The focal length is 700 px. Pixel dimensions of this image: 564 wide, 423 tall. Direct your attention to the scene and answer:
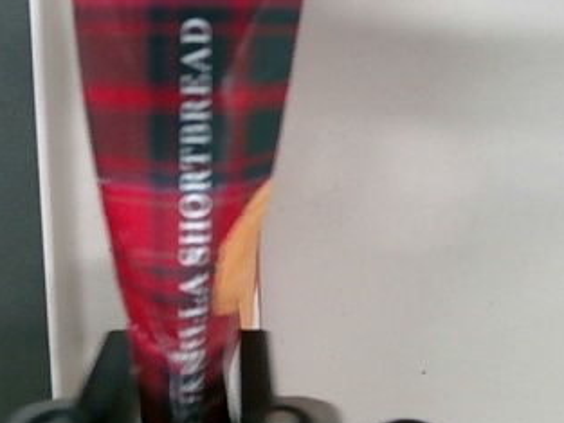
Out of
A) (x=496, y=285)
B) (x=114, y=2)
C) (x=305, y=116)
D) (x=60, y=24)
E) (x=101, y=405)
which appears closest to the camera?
(x=114, y=2)

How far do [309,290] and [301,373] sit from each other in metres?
0.033

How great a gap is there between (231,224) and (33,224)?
133 millimetres

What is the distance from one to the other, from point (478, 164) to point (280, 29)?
0.160 m

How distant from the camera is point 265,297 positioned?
248mm

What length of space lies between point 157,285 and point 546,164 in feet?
0.585

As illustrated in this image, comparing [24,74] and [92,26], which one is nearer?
[92,26]

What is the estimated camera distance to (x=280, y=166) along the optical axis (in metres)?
0.232

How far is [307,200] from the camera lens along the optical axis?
0.780 ft

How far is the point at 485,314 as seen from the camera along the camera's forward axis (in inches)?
10.59

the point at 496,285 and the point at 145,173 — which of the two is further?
the point at 496,285

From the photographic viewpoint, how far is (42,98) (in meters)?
0.207

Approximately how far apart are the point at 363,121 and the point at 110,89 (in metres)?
0.140

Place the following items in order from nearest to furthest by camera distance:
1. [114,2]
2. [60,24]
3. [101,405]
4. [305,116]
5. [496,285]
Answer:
1. [114,2]
2. [101,405]
3. [60,24]
4. [305,116]
5. [496,285]

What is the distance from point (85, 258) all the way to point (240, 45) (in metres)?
0.147

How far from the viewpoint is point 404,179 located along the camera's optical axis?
24.3 centimetres

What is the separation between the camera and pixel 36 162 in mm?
218

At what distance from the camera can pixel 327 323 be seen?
0.256 m

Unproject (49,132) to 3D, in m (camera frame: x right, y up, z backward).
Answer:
(-0.072, 0.025, -0.211)

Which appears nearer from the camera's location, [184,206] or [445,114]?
[184,206]

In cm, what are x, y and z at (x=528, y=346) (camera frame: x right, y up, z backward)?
(9.3, -5.0, -27.8)

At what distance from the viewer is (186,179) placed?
0.108 m

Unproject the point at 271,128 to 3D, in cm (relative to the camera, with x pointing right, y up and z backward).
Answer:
(-0.2, 1.3, -11.0)
